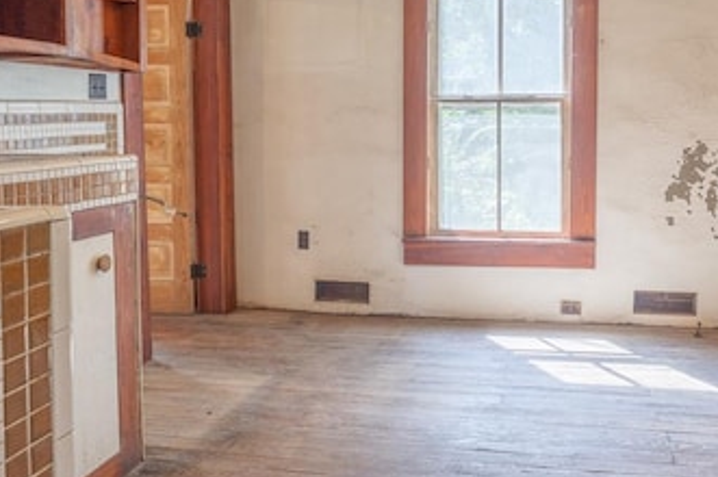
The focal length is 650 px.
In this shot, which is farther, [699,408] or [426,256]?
[426,256]

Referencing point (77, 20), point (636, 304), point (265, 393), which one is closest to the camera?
point (77, 20)

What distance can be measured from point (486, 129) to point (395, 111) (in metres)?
0.54

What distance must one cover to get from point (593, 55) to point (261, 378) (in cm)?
238

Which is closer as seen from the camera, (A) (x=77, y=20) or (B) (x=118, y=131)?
(A) (x=77, y=20)

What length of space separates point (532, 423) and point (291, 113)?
7.52 feet

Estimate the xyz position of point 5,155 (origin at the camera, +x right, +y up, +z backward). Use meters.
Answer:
(-1.18, 0.30, -2.36)

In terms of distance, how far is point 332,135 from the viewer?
391cm

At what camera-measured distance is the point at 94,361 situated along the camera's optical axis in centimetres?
220

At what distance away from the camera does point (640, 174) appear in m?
3.45

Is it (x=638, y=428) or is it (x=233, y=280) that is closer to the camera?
(x=638, y=428)

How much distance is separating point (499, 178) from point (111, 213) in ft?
7.21

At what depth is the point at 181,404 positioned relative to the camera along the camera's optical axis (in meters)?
2.94

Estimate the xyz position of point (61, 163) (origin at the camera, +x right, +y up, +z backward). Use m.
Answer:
(-0.85, 0.23, -2.02)

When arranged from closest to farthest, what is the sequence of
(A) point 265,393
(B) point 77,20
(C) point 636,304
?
(B) point 77,20, (A) point 265,393, (C) point 636,304

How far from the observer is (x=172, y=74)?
12.8 ft

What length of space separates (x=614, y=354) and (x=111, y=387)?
224 centimetres

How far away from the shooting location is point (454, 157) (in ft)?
12.3

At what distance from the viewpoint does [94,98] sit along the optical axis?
2.85 metres

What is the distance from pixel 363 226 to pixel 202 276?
3.29ft

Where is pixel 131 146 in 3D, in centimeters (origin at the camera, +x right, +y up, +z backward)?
(-102, 43, -309)

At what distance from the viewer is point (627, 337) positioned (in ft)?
11.2

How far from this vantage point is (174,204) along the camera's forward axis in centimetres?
405
